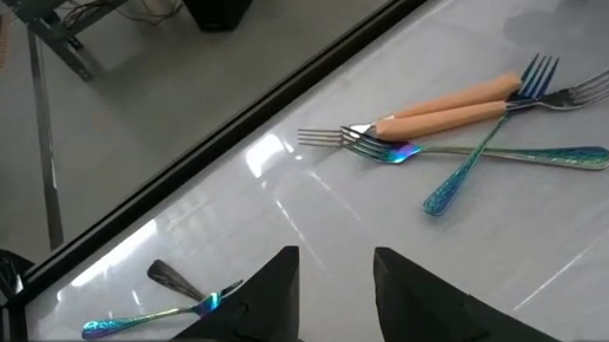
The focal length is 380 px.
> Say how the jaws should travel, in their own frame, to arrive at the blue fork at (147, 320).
left: 14.5 centimetres / down: 15.9 centimetres / forward: 17.7 centimetres
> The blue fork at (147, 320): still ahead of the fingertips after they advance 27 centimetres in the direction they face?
no
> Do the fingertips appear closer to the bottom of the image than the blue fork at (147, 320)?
no
